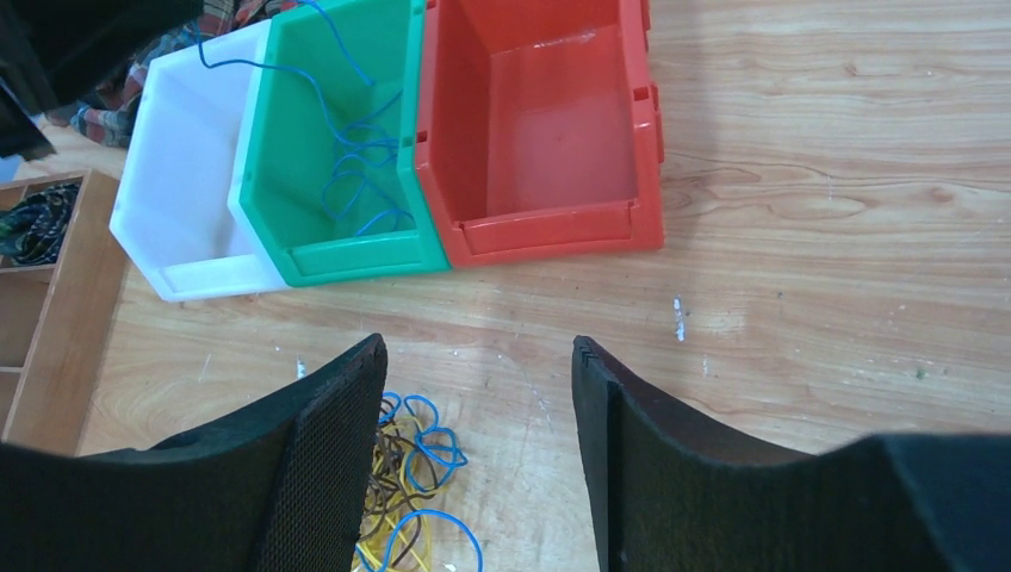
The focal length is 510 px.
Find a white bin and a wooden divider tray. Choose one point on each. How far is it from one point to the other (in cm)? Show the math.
White bin: at (177, 217), depth ~ 38.7 cm
Wooden divider tray: at (57, 297), depth ~ 41.0 cm
Offset across the image ~ 12.8 cm
Depth offset = 41.0 - 38.7 = 2.3 cm
Distance = sqrt(offset across the image**2 + depth offset**2) = sqrt(12.8**2 + 2.3**2) = 13.0 cm
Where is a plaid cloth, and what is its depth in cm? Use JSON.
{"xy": [99, 113], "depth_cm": 48.5}
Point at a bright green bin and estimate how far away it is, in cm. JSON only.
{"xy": [317, 250], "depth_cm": 31.9}
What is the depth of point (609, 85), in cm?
32.8
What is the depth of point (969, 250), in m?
0.237
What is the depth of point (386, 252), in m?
0.307
